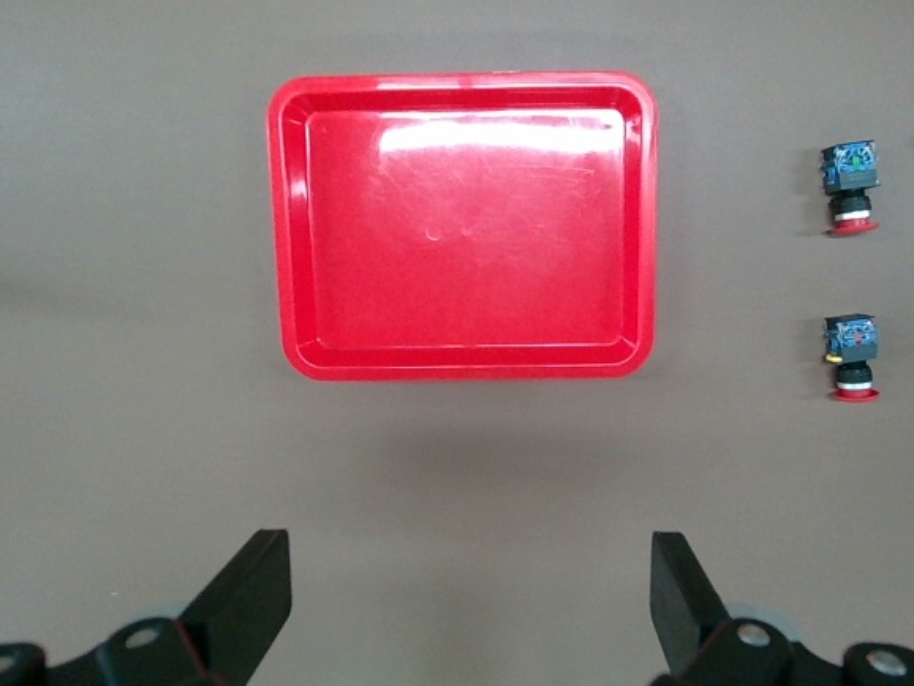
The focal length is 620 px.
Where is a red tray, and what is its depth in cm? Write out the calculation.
Location: (462, 226)
Opposite edges: (276, 227), (657, 224)
Size in the image = sqrt((657 - 276)^2 + (227 - 224)^2) = 381 px
Real size ≈ 33.7 cm
Depth = focal length * real size / size in the image = 620 * 33.7 / 381 = 54.8 cm
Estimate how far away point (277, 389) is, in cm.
59.6
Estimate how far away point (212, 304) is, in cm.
58.3
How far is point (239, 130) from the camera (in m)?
0.56
